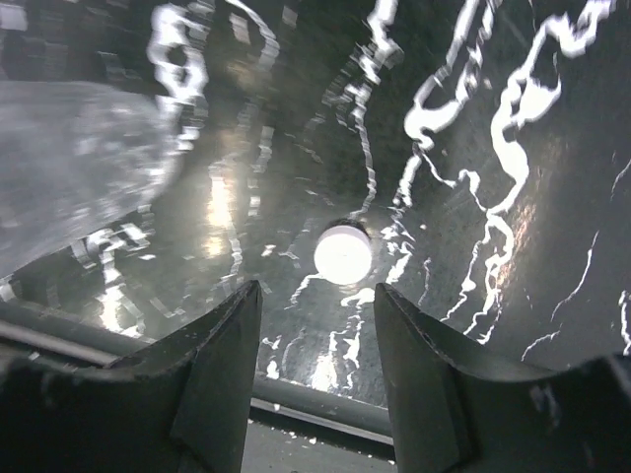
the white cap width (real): 3.0 centimetres
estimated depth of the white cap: 20.8 centimetres
